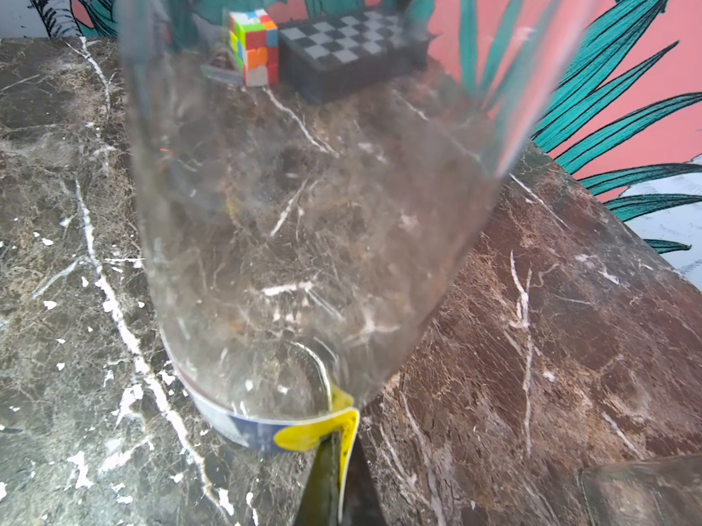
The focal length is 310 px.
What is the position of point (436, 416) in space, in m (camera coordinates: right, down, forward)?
(0.057, 0.096, 0.207)

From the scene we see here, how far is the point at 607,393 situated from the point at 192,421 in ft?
0.967

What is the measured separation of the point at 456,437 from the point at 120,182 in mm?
329

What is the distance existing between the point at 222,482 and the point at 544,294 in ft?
0.930

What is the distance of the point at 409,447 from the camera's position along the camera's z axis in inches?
7.59

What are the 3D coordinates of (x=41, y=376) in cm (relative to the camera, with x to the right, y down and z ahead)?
(-18.6, 6.3, 17.4)

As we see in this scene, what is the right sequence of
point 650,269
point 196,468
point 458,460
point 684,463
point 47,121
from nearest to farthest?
1. point 196,468
2. point 458,460
3. point 684,463
4. point 47,121
5. point 650,269

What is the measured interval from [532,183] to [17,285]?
0.486 m

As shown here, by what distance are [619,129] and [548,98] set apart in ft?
0.288

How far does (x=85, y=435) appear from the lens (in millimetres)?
163

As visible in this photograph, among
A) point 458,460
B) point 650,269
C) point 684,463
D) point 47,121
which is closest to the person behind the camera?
point 458,460

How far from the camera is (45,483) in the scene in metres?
0.148

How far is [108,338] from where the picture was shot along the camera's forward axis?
0.192 m

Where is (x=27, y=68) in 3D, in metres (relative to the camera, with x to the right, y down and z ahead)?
(-0.358, -0.201, 0.328)

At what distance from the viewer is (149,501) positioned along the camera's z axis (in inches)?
6.04

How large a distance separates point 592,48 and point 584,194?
160mm

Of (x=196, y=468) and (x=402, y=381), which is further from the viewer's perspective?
(x=402, y=381)

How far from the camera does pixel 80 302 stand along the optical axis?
7.93 inches

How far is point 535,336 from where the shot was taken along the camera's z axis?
10.12 inches

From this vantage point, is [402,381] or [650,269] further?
[650,269]

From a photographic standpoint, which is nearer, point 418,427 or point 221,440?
point 221,440

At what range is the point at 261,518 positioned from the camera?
15.9cm

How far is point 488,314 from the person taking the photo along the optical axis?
0.260m
